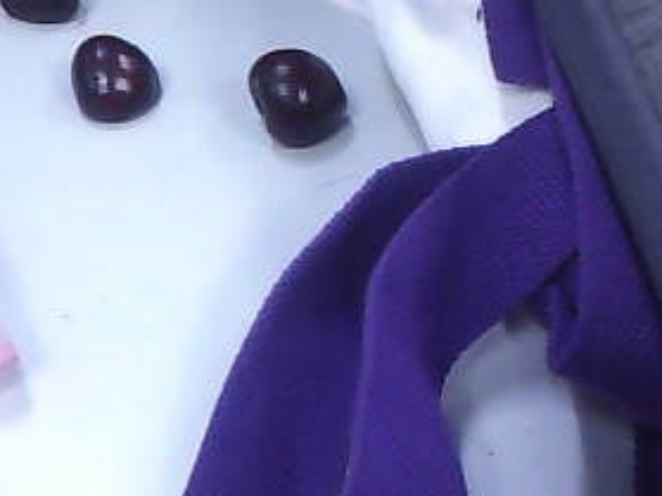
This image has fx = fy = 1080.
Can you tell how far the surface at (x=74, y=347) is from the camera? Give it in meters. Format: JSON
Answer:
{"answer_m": 0.27}
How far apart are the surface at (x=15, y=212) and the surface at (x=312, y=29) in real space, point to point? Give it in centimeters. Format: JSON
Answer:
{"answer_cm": 13}
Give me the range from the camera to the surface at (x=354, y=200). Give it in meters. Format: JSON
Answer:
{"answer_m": 0.26}
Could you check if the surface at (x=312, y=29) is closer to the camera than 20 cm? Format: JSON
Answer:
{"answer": false}
